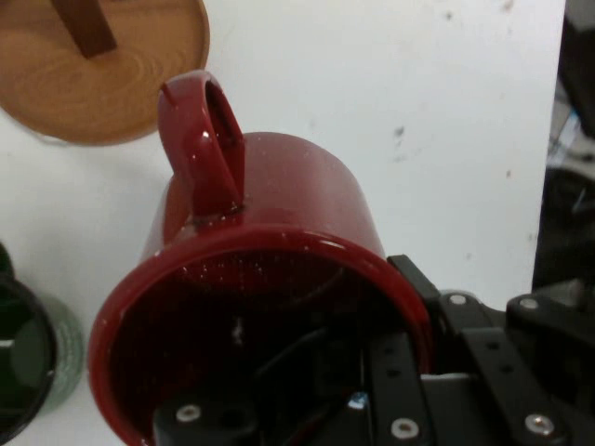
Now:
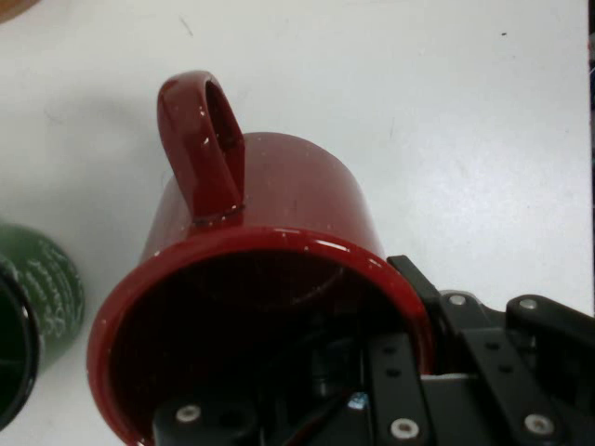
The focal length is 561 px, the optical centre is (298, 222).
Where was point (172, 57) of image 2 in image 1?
hidden
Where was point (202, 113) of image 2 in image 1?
moved
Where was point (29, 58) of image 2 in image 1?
[116, 174]
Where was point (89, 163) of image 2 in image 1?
[130, 262]
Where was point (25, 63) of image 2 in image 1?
[111, 177]
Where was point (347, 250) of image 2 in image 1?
moved
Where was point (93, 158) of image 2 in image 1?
[134, 259]
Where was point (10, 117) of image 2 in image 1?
[84, 212]
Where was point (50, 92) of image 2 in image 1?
[122, 202]
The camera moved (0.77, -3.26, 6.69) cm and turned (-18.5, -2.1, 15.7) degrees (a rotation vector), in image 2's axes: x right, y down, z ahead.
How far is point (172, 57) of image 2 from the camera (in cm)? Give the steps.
Same point in image 1: hidden, so can't triangulate
Depth ≈ 28.5 cm
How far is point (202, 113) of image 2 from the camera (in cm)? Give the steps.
Same point in image 1: it moved, so can't triangulate
Depth ≈ 13.5 cm
